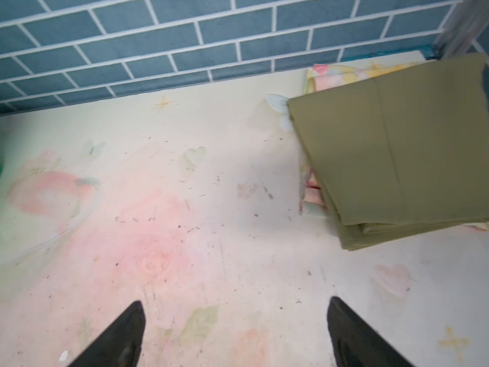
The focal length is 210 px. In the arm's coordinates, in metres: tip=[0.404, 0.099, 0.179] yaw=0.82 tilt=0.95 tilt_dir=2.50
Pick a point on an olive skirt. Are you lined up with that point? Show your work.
Olive skirt: pixel (412, 149)
Going straight down, the gripper lands at: (253, 305)
Gap right in the image ≈ 0.193 m
Gap up in the image ≈ 0.147 m
Image right, in the arm's axes = (cos(yaw), sin(yaw)) = (cos(0.82), sin(0.82)) = (0.682, 0.731)
Image up, in the arm's axes = (-sin(yaw), cos(yaw)) = (-0.731, 0.682)
Move = gap right × image right + gap up × image up = 0.193 × (0.682, 0.731) + 0.147 × (-0.731, 0.682) = (0.024, 0.241) m
New position = tip + move = (0.404, 0.099) + (0.024, 0.241) = (0.428, 0.340) m
Length of the move = √(0.024² + 0.241²) = 0.242 m
Lined up (within 0.02 m)? 0.242 ≥ 0.02, so no
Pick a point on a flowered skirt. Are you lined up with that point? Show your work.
Flowered skirt: pixel (335, 76)
Going straight down, the gripper lands at: (253, 305)
Gap right in the image ≈ 0.139 m
Gap up in the image ≈ 0.277 m
Image right, in the arm's axes = (cos(yaw), sin(yaw)) = (cos(0.82), sin(0.82)) = (0.682, 0.731)
Image up, in the arm's axes = (-sin(yaw), cos(yaw)) = (-0.731, 0.682)
Move = gap right × image right + gap up × image up = 0.139 × (0.682, 0.731) + 0.277 × (-0.731, 0.682) = (-0.108, 0.291) m
New position = tip + move = (0.404, 0.099) + (-0.108, 0.291) = (0.296, 0.390) m
Length of the move = √((-0.108)² + 0.291²) = 0.310 m
Lined up (within 0.02 m)? 0.310 ≥ 0.02, so no
